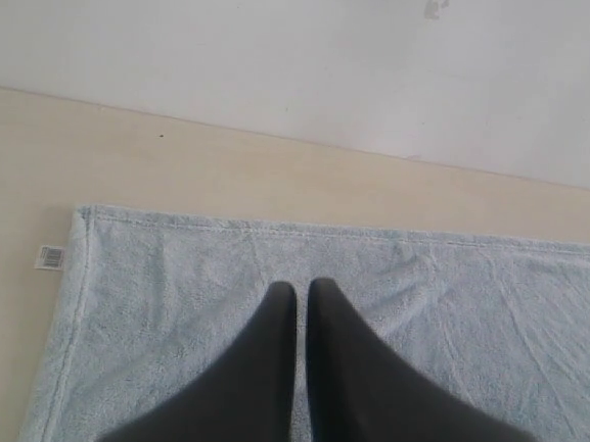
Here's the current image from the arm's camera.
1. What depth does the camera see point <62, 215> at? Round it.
21 in.
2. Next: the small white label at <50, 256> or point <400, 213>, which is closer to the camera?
The small white label at <50, 256>.
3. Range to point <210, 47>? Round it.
25 in.
